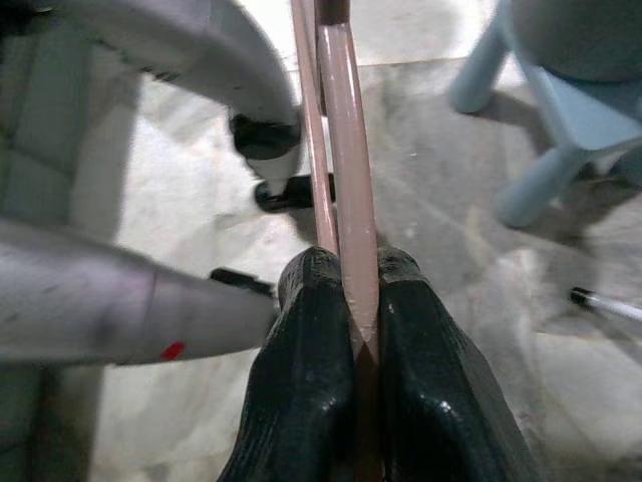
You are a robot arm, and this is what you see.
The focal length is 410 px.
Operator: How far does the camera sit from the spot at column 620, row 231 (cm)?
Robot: 74.3
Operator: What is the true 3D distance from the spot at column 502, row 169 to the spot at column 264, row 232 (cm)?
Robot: 48.6
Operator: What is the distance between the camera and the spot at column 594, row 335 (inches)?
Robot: 27.8
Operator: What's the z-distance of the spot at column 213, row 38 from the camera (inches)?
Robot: 14.0
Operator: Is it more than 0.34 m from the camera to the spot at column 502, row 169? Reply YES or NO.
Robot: YES
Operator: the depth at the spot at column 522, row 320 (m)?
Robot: 0.726
